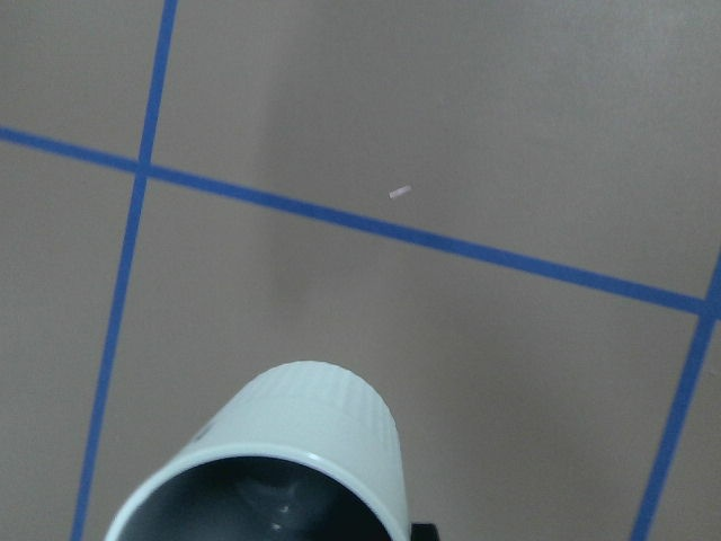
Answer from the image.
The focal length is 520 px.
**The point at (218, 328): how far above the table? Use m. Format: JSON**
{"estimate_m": 0.000}

